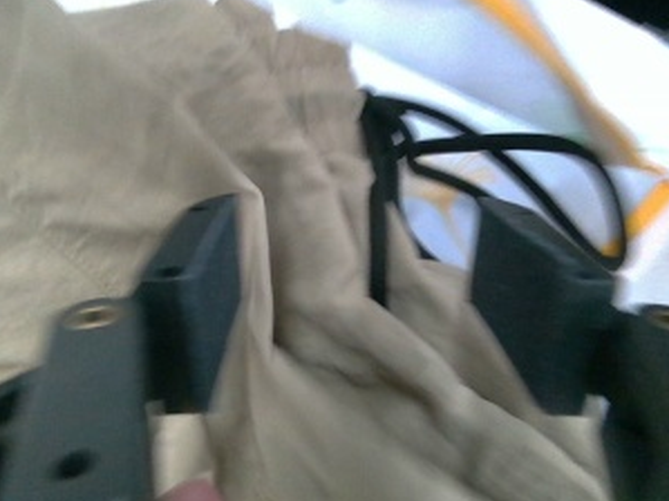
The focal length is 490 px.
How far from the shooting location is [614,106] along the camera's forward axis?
0.260 m

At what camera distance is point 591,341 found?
0.077m

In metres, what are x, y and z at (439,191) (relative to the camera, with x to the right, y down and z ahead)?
(0.045, -0.025, 0.209)

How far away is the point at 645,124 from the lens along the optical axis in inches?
10.27

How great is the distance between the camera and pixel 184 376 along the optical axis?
0.076 metres

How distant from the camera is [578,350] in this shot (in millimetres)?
78

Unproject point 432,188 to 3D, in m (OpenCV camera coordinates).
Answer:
(0.042, -0.026, 0.209)

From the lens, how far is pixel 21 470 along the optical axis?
0.047 metres

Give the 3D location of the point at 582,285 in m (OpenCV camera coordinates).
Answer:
(0.038, 0.005, 0.075)

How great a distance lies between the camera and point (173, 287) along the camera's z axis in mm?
74

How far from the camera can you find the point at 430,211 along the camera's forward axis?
205 mm

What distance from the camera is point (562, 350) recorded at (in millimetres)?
78
